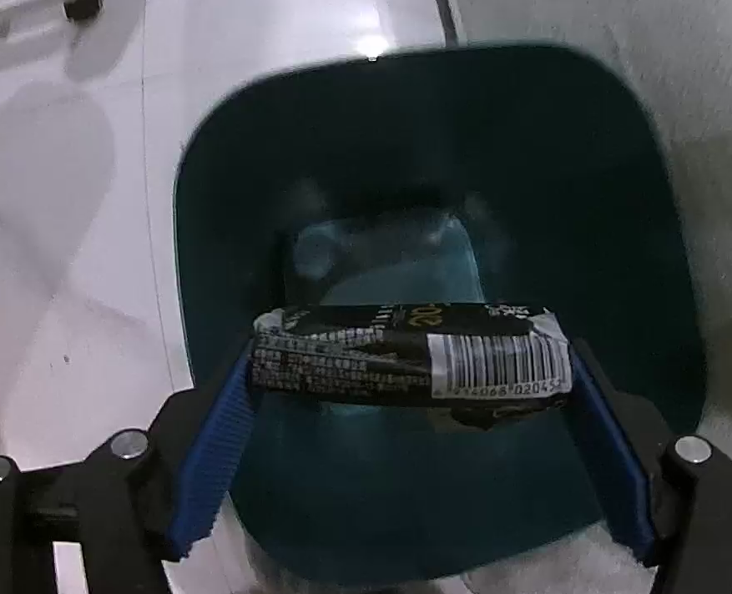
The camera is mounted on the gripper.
- From this vantage point, how far off is point column 659, row 188?
- 21 cm
- depth from camera for point column 94, row 235
- 46 cm
- Report the depth value at point column 678, row 395.
- 22 cm
